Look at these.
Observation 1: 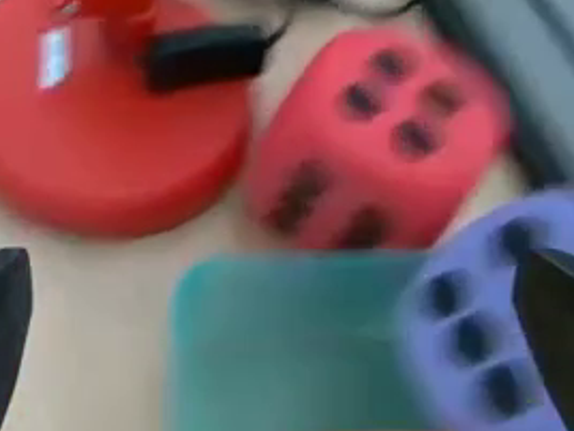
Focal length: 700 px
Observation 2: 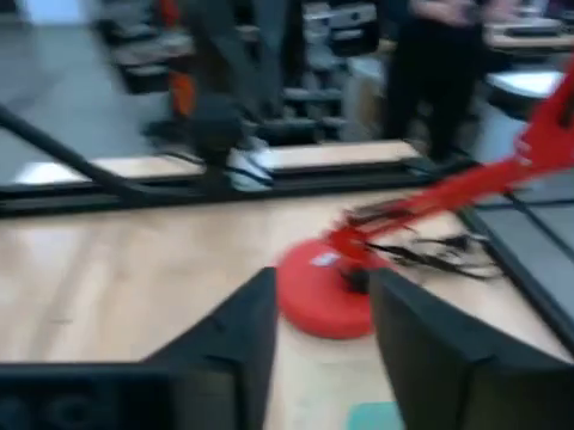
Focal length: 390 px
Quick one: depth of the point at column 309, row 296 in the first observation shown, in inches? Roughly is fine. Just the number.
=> 11
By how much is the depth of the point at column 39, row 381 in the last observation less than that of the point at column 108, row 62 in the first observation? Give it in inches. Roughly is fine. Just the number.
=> 11
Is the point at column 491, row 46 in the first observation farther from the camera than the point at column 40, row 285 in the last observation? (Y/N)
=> N
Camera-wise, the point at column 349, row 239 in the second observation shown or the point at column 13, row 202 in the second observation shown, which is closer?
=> point at column 349, row 239 in the second observation shown
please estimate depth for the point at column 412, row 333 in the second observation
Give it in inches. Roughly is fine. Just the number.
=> 3
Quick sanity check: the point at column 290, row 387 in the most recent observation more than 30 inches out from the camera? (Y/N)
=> N
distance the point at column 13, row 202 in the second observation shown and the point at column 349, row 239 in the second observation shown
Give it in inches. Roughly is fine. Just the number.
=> 21
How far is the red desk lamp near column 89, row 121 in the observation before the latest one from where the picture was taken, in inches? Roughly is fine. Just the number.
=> 12
